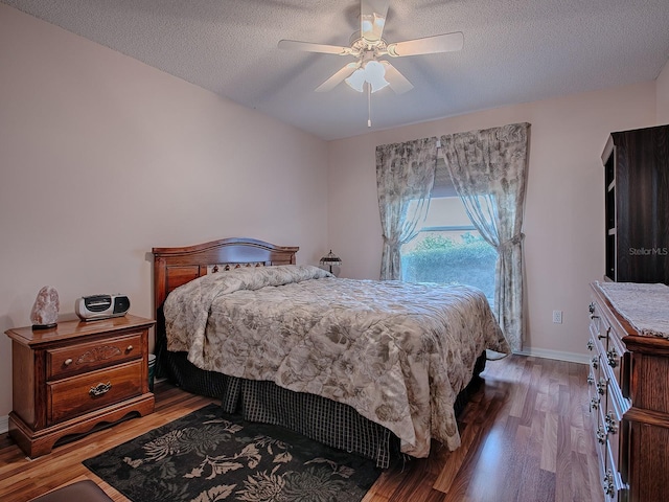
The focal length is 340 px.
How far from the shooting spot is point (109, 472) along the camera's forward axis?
5.61ft

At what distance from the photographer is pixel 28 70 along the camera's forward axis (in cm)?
219

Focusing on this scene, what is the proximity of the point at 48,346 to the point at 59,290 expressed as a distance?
59 cm

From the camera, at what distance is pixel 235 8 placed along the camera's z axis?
215 centimetres

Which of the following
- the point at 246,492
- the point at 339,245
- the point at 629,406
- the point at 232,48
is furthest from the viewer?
the point at 339,245

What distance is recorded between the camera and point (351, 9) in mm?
2131

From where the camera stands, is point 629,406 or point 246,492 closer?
point 629,406

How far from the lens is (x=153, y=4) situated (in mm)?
2117

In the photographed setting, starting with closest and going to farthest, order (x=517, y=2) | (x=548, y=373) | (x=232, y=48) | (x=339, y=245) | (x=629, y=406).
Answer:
(x=629, y=406) < (x=517, y=2) < (x=232, y=48) < (x=548, y=373) < (x=339, y=245)

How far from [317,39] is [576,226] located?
9.67ft

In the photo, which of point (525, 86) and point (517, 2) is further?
point (525, 86)

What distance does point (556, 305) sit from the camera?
347cm

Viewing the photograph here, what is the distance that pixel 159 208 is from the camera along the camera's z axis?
2.90m

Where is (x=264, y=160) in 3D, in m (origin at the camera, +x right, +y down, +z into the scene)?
(-0.80, -1.04, 3.93)

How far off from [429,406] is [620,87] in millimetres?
3486

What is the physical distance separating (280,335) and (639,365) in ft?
5.38

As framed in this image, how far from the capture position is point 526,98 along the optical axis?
11.3 ft

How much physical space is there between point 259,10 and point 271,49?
424mm

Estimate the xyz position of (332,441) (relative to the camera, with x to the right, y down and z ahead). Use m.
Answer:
(-0.01, 1.05, 1.90)

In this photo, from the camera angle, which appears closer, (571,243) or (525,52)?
(525,52)

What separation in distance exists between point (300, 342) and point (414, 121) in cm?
320

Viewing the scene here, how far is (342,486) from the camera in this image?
63.6 inches

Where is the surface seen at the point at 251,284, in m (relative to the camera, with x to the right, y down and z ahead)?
(-0.69, 0.28, 2.86)
